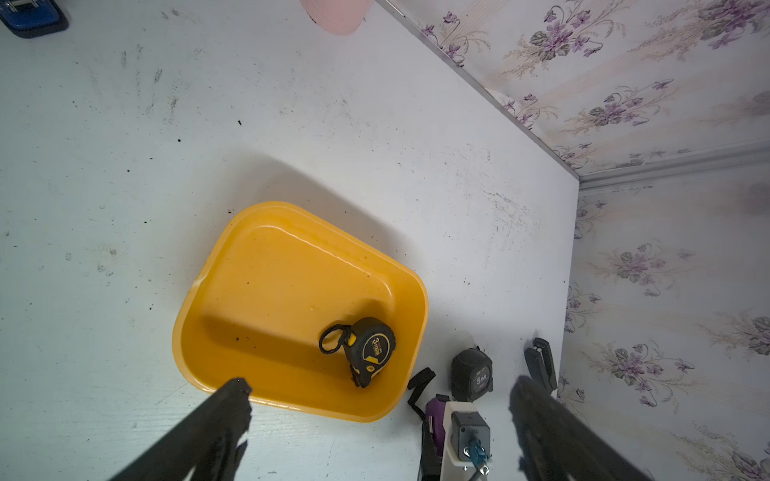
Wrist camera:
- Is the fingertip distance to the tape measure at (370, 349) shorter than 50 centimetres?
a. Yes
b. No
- a. Yes
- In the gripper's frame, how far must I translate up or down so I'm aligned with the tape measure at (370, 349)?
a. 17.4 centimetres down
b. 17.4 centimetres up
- a. 17.4 centimetres down
